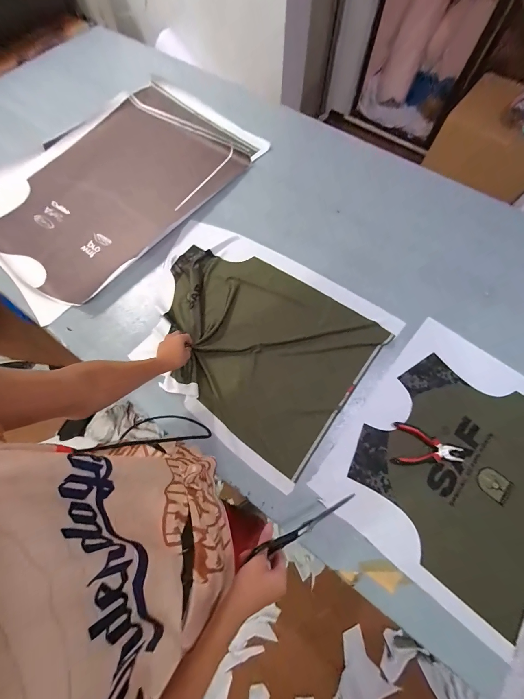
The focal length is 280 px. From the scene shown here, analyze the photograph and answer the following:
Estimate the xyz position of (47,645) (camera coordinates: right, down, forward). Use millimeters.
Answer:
(-131, 181, 170)

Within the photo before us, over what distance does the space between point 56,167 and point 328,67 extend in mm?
2124

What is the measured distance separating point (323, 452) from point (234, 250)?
2.145 ft

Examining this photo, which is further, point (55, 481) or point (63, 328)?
point (63, 328)

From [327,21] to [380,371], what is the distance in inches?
94.05

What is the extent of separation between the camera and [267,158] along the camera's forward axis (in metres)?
1.045

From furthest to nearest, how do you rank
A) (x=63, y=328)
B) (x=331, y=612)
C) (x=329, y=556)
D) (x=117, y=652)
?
(x=331, y=612) → (x=63, y=328) → (x=329, y=556) → (x=117, y=652)

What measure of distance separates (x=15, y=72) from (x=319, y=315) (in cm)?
230.1

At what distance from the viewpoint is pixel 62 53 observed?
1607mm

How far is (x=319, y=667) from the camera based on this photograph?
1.059m

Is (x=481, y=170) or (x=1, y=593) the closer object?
(x=1, y=593)

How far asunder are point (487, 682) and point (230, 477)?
30.50 inches

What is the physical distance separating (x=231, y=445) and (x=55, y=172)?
1233mm

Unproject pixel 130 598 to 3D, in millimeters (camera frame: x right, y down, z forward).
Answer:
(-120, 227, 253)

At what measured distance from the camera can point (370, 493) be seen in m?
0.655

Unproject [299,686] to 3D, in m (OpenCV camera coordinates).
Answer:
(0.141, 1.266, 1.044)

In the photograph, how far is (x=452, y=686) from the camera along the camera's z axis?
1100 mm

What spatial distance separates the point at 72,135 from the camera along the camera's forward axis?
111.9cm

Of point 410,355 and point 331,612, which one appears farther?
point 331,612

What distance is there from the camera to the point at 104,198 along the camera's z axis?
1.059 meters

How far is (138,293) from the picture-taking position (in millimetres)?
851

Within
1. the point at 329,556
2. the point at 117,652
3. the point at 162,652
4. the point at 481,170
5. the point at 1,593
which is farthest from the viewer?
the point at 481,170

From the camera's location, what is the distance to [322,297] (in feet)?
2.777
